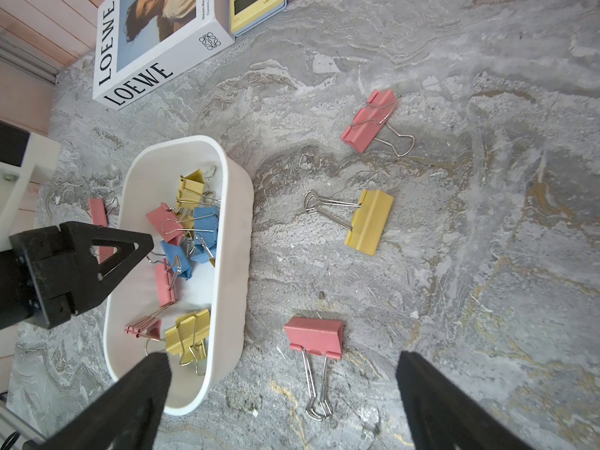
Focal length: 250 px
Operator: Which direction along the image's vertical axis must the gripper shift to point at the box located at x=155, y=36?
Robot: up
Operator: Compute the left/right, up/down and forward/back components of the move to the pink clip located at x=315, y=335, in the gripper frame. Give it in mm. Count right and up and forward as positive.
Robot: 26, -98, 97
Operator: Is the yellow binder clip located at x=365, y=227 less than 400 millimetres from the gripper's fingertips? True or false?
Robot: true
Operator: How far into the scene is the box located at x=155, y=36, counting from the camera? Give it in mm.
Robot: 364
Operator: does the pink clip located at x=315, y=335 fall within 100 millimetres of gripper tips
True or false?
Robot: false
